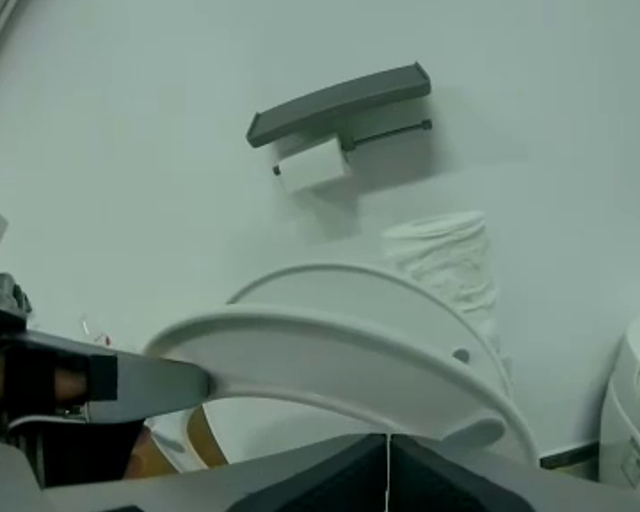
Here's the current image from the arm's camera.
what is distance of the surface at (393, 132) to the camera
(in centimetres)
Somewhere near 43.7 centimetres.
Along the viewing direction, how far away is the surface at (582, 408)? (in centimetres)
Its depth is about 40.3 centimetres.
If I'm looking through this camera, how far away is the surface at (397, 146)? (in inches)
Roughly 18.0 inches from the viewpoint.
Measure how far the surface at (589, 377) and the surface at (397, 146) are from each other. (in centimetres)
I'd say 68.5 centimetres.
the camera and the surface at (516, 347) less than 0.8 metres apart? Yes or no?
Yes
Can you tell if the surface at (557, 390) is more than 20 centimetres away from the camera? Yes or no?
Yes
